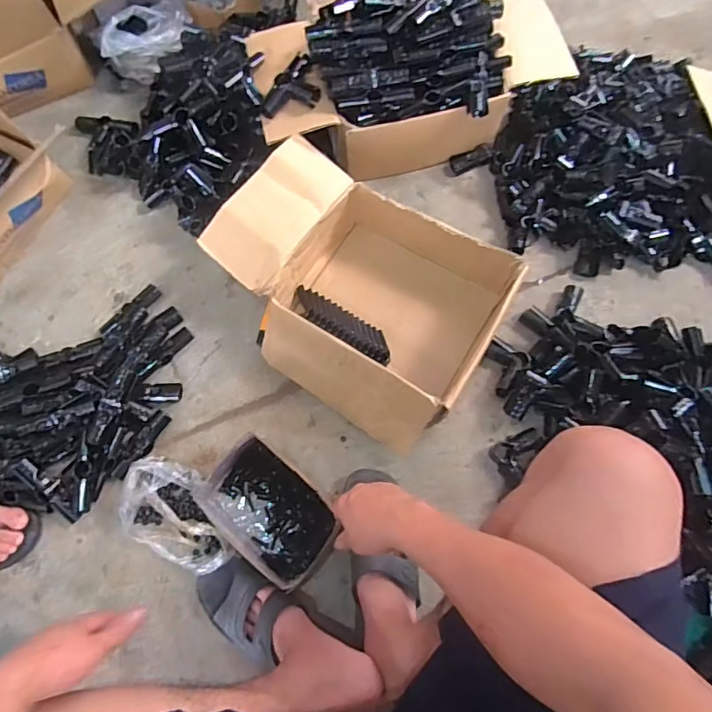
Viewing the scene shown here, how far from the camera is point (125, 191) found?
3.308ft

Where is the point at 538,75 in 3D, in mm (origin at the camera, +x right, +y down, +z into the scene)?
(329, -515, 953)

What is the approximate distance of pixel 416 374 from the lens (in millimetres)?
863

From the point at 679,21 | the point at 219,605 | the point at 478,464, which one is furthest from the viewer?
the point at 679,21

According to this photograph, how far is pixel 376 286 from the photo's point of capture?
962 mm

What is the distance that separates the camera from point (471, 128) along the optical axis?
3.246 feet

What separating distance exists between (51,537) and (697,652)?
1.01m

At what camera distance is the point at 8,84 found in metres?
1.00

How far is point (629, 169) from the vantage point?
38.64 inches

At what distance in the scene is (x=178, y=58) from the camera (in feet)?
3.18

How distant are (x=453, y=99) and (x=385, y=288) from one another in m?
0.36

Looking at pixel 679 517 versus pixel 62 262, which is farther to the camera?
pixel 62 262

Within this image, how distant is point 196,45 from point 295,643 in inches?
41.56

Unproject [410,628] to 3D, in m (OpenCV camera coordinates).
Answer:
(0.066, 0.345, 0.664)

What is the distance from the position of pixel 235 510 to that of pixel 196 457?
11.0cm

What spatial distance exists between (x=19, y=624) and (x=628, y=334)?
1.09 m

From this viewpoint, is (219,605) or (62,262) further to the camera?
(62,262)

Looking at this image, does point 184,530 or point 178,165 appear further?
point 178,165

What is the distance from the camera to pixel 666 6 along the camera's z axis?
1.24 m

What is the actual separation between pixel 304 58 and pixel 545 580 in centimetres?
92.5

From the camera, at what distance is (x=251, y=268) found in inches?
32.78

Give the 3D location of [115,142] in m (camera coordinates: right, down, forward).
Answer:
(-0.480, -0.424, 0.960)

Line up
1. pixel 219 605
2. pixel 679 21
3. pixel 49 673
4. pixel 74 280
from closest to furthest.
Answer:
pixel 49 673
pixel 219 605
pixel 74 280
pixel 679 21
